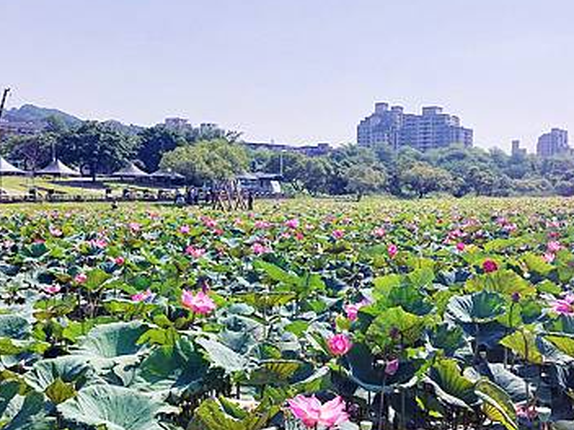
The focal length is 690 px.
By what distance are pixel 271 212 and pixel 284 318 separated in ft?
75.3

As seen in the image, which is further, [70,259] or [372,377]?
[70,259]

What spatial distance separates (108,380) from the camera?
8.46ft

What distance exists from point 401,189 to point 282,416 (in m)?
73.6

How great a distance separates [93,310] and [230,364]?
310cm

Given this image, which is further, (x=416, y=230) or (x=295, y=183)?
(x=295, y=183)

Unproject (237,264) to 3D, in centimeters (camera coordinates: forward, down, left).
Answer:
(744, 54, 55)

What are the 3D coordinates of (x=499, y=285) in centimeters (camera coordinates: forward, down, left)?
(474, 48, -141)

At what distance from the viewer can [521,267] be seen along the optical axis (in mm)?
6799

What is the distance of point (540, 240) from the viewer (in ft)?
34.1

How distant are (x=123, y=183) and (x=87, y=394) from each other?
72947mm

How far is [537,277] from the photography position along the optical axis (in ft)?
20.7

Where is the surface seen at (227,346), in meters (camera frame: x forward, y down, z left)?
(3.05, 0.59, 0.27)

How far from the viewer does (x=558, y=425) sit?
2.32m

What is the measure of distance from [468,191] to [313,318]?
77.0 metres

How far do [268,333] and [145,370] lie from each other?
0.96 m

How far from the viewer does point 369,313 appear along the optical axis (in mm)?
3379

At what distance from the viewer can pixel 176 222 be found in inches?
626

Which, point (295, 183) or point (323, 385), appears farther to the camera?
point (295, 183)

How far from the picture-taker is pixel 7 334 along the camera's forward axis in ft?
10.6

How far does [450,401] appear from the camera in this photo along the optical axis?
2.69 meters

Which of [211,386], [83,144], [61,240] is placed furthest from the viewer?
[83,144]

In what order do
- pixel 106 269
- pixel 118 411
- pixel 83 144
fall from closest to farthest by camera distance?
pixel 118 411 < pixel 106 269 < pixel 83 144
